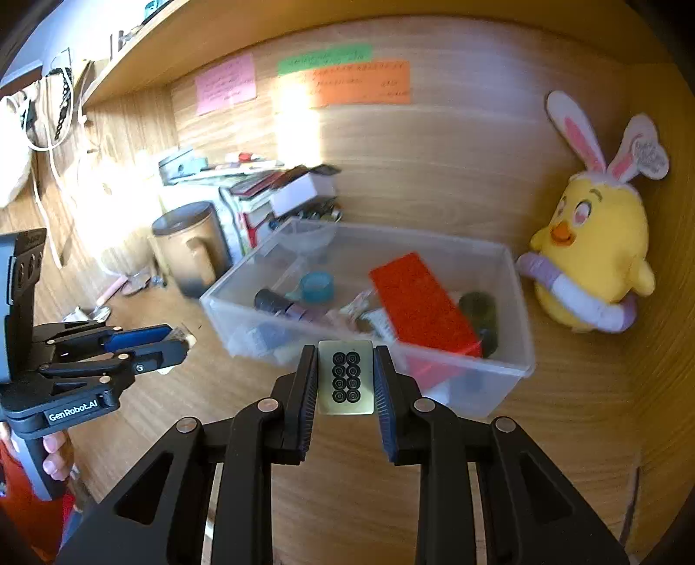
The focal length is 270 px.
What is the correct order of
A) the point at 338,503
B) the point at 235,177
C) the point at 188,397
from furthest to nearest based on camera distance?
1. the point at 235,177
2. the point at 188,397
3. the point at 338,503

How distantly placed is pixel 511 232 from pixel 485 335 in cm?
20.9

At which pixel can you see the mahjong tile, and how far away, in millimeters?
(346, 377), 113 millimeters

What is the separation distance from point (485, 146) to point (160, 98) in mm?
588

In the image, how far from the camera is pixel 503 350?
186 mm

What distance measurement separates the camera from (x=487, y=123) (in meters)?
0.254

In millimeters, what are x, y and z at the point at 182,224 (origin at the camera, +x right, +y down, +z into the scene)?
(-188, -75, 269)

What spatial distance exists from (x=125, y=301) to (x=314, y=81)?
0.461 metres

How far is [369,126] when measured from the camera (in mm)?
318

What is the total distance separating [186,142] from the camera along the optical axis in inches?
16.82

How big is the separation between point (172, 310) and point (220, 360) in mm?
139

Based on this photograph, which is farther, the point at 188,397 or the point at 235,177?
the point at 235,177

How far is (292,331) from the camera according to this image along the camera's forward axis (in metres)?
0.186

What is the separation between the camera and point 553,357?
20.7 cm

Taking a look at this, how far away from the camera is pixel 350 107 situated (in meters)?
0.308

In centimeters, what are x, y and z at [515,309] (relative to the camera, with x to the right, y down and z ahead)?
(13.6, 1.7, 17.9)

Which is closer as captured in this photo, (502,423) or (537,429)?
(502,423)

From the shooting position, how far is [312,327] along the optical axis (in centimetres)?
17.7
